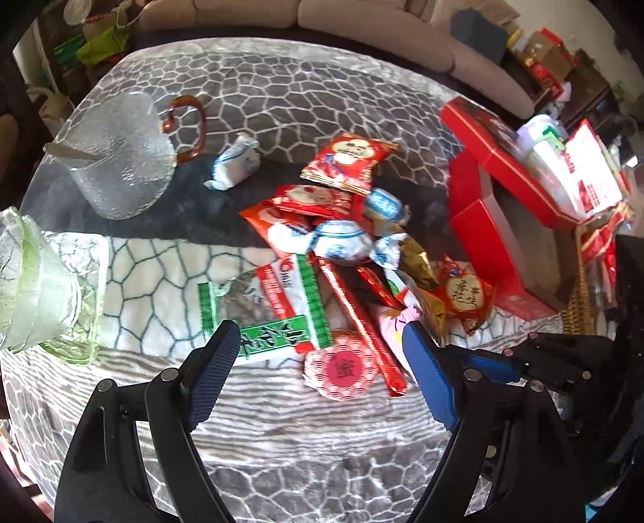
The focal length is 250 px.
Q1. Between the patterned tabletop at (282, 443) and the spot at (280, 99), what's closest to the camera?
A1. patterned tabletop at (282, 443)

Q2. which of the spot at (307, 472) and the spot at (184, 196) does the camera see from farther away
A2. spot at (184, 196)

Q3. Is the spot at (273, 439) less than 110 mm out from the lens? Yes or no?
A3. No

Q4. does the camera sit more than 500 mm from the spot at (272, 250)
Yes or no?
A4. No

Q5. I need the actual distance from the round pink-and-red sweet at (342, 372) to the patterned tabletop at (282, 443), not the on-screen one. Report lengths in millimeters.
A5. 82

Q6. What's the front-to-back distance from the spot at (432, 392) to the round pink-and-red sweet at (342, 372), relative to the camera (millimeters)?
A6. 72

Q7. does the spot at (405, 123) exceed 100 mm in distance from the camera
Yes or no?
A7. Yes

